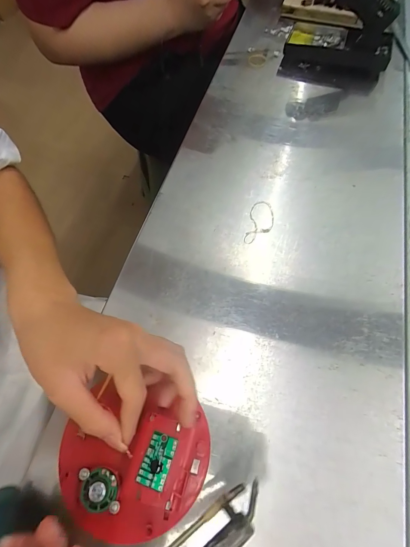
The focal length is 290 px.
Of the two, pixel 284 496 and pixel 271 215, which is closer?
pixel 284 496

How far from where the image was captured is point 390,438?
0.243 metres

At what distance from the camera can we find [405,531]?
21.9 cm

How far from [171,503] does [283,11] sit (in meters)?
0.780

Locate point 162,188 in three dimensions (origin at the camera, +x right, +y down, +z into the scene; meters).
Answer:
(-0.056, -0.112, 0.382)

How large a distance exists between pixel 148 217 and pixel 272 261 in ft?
0.519

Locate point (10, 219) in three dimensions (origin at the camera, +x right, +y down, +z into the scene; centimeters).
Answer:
(-19.1, -5.3, 28.6)

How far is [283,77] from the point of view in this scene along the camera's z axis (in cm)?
49.0

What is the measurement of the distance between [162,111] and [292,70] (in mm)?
311

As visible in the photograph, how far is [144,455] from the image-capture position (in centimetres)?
22.9

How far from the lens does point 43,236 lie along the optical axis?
11.58 inches

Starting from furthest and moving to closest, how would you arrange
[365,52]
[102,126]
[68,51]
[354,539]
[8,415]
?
[102,126], [68,51], [365,52], [8,415], [354,539]

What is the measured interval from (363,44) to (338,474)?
1.901 feet

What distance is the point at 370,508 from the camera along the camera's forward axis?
225 mm

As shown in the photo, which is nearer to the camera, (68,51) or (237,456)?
(237,456)

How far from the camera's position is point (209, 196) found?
0.376 m

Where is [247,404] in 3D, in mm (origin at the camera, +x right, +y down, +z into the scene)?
(39, 119, 263)

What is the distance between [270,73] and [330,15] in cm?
16.5

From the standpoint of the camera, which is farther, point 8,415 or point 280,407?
point 8,415

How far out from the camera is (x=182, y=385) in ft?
0.748

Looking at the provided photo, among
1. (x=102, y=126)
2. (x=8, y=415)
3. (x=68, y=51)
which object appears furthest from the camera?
(x=102, y=126)

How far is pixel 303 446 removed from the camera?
9.65 inches

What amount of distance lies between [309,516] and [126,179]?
4.487ft
